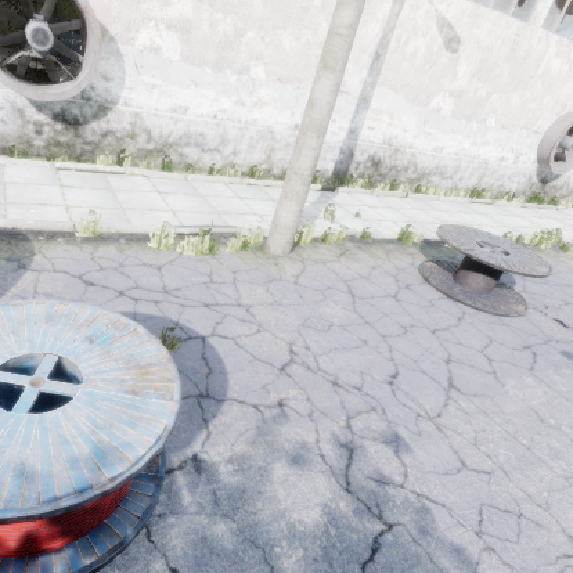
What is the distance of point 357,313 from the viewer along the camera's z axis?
23.3 ft

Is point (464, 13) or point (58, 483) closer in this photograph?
point (58, 483)

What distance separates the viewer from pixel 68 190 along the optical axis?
820cm

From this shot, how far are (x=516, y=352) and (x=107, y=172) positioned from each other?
868cm

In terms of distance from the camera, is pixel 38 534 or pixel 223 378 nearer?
pixel 38 534

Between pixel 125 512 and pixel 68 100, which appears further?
pixel 68 100

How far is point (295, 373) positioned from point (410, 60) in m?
11.0

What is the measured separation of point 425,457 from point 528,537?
1.02 metres

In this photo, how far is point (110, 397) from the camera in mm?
3055

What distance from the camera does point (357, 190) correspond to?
13598 millimetres

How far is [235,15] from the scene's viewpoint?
390 inches

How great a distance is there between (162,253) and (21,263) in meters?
2.11

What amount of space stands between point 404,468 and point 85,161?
882 centimetres

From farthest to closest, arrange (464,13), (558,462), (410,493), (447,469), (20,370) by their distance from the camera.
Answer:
1. (464,13)
2. (558,462)
3. (447,469)
4. (410,493)
5. (20,370)

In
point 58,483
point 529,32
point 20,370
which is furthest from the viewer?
point 529,32

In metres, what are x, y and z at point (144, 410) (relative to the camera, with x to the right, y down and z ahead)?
(-1.02, 0.88, 3.05)

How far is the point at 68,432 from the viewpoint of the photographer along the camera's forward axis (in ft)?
8.90

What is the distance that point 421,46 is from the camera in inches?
506

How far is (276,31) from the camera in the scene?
1055cm

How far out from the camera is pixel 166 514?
133 inches

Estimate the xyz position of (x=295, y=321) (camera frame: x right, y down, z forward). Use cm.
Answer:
(9, 50, 638)

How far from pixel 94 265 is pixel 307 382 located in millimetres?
3471

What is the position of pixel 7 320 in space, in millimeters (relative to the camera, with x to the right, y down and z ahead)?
(-2311, 280, 3397)
